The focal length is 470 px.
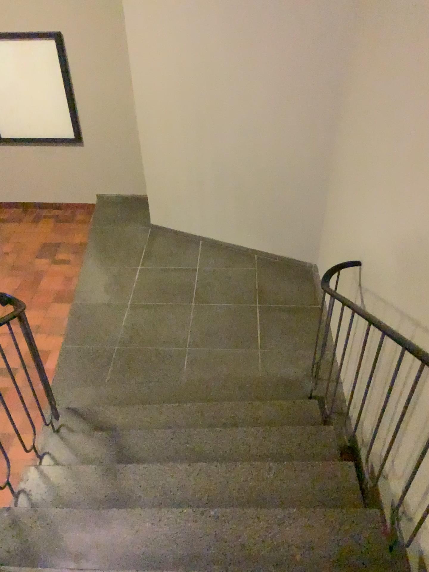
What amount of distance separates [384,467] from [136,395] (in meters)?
1.69

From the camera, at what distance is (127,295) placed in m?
4.41

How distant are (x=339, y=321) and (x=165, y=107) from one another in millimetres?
2532

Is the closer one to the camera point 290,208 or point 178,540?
point 178,540

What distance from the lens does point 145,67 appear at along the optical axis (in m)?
4.17

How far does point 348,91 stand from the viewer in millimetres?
3264

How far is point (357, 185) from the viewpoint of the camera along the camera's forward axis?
9.94 feet

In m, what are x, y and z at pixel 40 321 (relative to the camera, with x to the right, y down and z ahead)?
(-1.57, 0.38, 4.30)

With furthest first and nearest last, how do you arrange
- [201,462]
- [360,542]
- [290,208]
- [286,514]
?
[290,208]
[201,462]
[286,514]
[360,542]

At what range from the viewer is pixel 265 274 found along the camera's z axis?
4.60 meters

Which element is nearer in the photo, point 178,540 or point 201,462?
point 178,540

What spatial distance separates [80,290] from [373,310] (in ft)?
9.30

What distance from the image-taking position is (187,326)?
4.07 metres

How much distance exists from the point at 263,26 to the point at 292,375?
262cm

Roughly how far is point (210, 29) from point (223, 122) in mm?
744

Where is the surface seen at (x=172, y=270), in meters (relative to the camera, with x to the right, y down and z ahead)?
(-0.41, -0.09, 4.70)

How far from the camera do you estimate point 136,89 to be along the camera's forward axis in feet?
14.2

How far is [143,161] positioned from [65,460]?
10.4ft

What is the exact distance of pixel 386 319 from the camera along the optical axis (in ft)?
7.89

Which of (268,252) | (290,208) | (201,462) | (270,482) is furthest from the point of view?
(268,252)

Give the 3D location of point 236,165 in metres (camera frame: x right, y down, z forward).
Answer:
(0.21, -1.05, 4.35)

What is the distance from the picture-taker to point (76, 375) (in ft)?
12.0

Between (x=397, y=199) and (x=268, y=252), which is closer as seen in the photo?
(x=397, y=199)
